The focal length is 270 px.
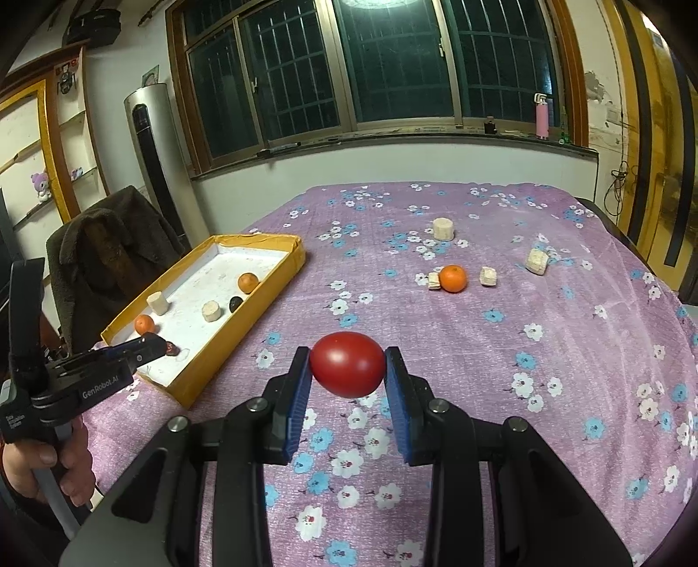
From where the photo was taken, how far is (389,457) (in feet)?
0.551

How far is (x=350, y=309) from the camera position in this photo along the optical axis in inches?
12.59

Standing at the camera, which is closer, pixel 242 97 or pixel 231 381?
pixel 231 381

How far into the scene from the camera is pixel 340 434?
0.192 meters

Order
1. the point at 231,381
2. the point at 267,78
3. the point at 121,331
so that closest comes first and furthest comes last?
the point at 231,381 → the point at 121,331 → the point at 267,78

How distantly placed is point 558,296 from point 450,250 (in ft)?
0.593

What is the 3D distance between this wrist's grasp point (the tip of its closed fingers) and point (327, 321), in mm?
182

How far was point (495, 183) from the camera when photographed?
3.641 ft

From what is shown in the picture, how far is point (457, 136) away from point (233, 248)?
1149mm

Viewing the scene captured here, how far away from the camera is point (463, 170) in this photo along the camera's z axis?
114.8cm

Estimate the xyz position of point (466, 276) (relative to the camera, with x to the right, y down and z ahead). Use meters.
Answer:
(0.145, -0.013, 0.299)

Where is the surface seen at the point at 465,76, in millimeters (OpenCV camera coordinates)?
(605, -1067, 935)

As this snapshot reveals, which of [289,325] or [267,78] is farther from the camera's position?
[267,78]

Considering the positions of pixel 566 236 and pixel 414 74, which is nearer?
pixel 566 236

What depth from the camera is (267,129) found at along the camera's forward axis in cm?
154.2

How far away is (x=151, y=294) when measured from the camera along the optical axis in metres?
0.370

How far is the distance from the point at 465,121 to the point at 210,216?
6.537 ft

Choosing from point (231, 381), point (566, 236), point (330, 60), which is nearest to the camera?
point (231, 381)

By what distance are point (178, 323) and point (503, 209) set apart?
24.69 inches

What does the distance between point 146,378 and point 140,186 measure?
2.014 meters

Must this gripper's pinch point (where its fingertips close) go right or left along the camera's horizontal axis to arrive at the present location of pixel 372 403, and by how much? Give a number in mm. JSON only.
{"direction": "right", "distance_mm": 21}

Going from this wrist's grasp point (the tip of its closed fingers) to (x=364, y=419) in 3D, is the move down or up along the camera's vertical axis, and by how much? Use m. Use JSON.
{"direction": "down", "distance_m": 0.071}

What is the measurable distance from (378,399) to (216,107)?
2270 millimetres

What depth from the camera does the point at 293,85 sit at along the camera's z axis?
1.361 m

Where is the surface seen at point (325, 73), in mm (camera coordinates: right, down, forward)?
(-122, -1300, 1250)

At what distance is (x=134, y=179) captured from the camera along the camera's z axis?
1406 millimetres

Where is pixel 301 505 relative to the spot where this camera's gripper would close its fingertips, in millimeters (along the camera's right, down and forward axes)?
(-33, 119, 13)
